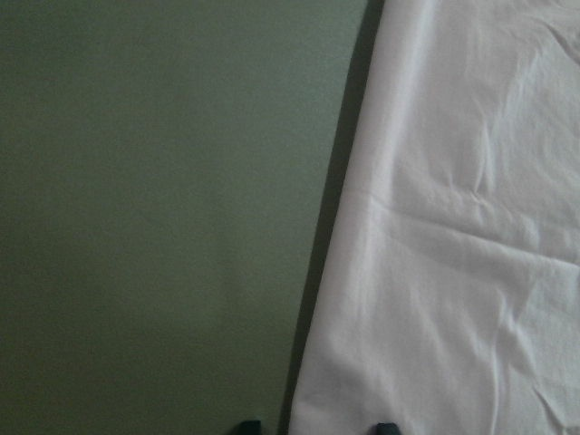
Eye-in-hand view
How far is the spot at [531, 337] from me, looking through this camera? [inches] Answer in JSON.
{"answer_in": 7.5}
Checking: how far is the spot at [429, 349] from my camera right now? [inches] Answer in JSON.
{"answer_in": 6.8}
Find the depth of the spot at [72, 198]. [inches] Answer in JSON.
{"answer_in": 5.5}
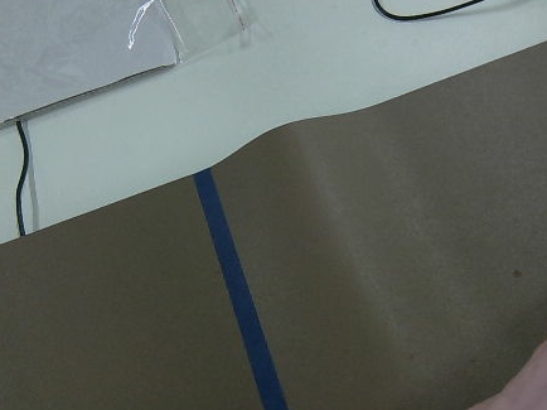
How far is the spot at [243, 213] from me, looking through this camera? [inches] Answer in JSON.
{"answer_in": 11.8}
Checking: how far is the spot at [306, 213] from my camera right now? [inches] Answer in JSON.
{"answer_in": 11.5}
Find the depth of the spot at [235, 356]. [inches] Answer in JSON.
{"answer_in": 10.3}
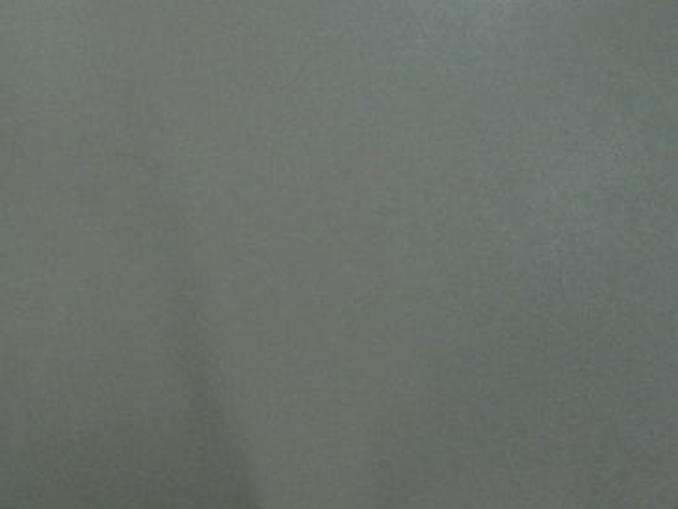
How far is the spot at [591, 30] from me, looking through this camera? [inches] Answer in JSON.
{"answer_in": 10.6}
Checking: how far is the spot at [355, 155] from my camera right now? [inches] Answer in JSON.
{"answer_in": 9.8}
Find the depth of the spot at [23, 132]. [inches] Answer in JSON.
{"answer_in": 9.5}
